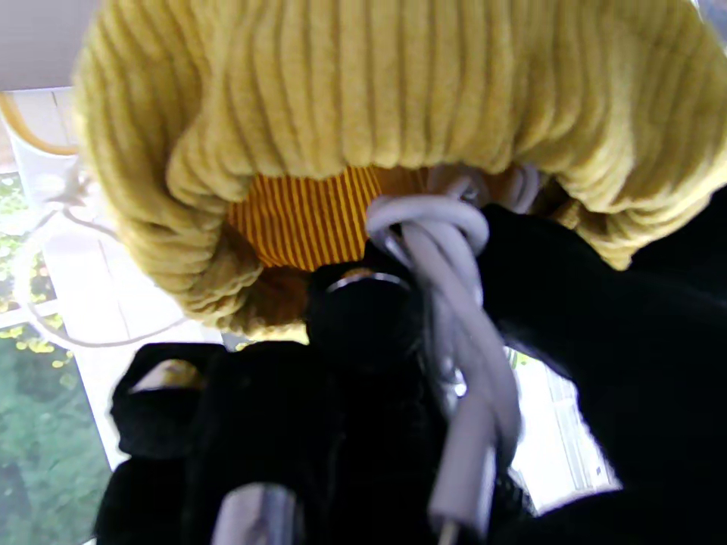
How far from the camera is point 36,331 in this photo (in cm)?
34.9

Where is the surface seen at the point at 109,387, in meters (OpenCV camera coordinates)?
(-0.242, 0.109, 0.375)

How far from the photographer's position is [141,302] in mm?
404

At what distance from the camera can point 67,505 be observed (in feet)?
1.115

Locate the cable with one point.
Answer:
[459,341]

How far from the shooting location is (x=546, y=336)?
2.83 inches

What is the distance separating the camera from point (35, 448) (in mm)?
336

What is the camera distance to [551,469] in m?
0.789

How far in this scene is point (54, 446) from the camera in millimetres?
343

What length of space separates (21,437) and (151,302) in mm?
155

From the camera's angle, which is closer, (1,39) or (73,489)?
(1,39)

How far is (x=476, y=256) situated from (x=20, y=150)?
466 mm

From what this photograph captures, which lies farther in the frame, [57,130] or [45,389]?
[57,130]

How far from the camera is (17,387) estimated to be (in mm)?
336

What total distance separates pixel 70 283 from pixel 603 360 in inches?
17.24

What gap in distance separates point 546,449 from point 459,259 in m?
0.837

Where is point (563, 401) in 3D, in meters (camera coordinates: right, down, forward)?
(0.387, 0.252, 0.840)

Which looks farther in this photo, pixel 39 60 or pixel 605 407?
pixel 39 60
